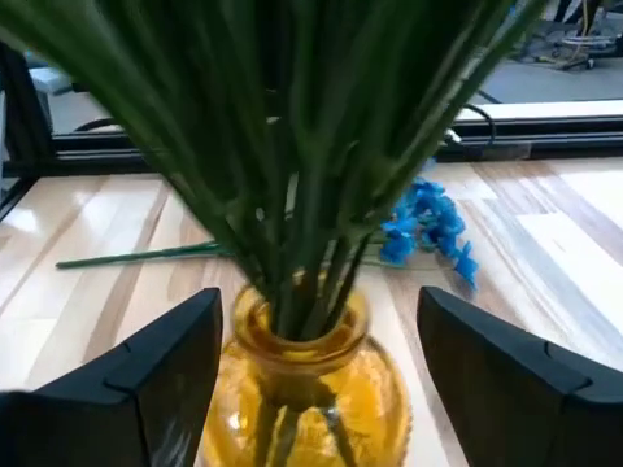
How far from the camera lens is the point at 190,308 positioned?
8.8cm

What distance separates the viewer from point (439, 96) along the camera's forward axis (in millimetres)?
64

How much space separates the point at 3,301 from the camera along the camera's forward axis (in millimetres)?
275

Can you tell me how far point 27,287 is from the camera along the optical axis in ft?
0.94

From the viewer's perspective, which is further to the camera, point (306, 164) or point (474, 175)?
point (474, 175)

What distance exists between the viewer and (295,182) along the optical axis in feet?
0.23

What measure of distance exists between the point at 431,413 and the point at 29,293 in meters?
0.27

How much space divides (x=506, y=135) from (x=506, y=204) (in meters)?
0.14

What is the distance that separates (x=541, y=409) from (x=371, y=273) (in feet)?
0.81

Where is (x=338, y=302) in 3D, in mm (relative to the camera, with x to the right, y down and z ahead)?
(6, 15, 93)

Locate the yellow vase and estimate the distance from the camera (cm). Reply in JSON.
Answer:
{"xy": [303, 378], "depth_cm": 9.9}

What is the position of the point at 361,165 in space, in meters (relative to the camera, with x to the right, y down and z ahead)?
(0.008, -0.011, 0.069)

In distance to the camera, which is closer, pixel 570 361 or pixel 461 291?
pixel 570 361

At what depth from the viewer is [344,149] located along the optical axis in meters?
0.07

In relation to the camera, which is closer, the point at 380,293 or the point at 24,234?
the point at 380,293

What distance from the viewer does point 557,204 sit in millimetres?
392

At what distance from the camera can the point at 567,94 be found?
3207 millimetres

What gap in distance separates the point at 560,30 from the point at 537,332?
4.77 m
